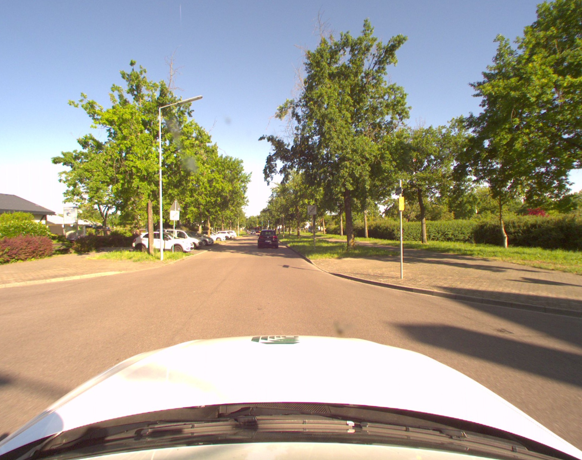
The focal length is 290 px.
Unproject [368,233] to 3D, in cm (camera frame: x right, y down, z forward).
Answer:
(1091, 49, 4225)

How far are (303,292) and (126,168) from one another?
1113cm

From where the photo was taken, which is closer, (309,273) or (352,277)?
(352,277)

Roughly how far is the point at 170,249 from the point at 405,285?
16.3 meters

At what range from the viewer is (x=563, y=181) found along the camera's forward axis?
1148 cm

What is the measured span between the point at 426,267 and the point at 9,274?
16.2m

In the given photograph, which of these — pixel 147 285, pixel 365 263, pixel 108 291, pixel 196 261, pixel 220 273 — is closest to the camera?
pixel 108 291

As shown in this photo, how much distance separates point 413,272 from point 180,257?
12.7 m

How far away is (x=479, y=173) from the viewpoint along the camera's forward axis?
13997 millimetres

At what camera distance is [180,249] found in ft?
64.6

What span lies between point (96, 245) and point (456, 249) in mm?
23692

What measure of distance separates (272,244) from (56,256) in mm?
15021

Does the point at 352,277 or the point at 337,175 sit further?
the point at 337,175

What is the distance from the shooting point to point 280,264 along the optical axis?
13.7 metres

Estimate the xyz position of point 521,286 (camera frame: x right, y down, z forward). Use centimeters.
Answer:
(580, 142, 779)

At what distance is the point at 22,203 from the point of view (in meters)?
23.4

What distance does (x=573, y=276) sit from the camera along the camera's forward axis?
29.8 feet

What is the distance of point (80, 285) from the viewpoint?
28.3 ft

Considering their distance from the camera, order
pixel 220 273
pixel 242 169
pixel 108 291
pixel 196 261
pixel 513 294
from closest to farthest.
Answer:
1. pixel 513 294
2. pixel 108 291
3. pixel 220 273
4. pixel 196 261
5. pixel 242 169

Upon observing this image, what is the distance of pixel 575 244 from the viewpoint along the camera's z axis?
20017 mm

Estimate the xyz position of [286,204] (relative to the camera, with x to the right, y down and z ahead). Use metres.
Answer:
(-0.93, -3.83, 43.92)

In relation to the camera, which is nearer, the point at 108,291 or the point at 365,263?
the point at 108,291

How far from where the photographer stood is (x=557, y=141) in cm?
1325
